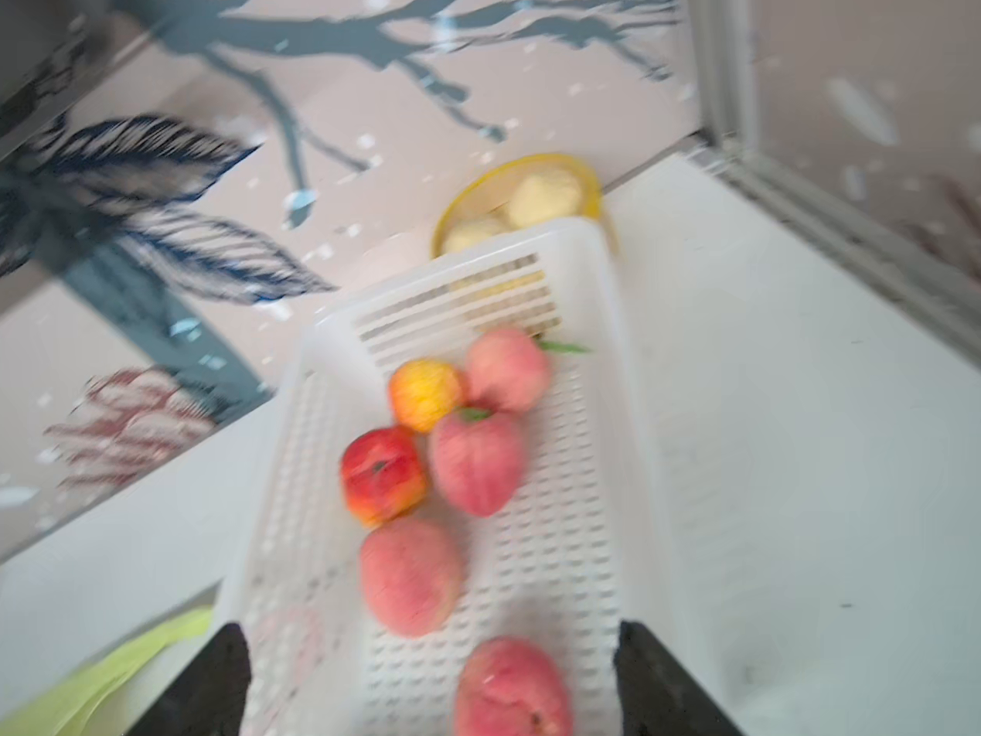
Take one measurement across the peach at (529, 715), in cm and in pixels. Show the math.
Actual span ≈ 5.9 cm
Opposite edges: (454, 715), (572, 715)
Span in pixels = 572 - 454 = 118 px
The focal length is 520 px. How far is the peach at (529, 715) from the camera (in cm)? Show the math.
Depth = focal length × actual span / span in pixels = 520 × 5.9 / 118 = 26.0 cm
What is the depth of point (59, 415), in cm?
62.2
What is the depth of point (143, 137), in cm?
47.2
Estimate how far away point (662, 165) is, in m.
0.515
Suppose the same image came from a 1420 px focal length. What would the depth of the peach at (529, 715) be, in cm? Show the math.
Depth = focal length × actual span / span in pixels = 1420 × 5.9 / 118 = 71.0 cm
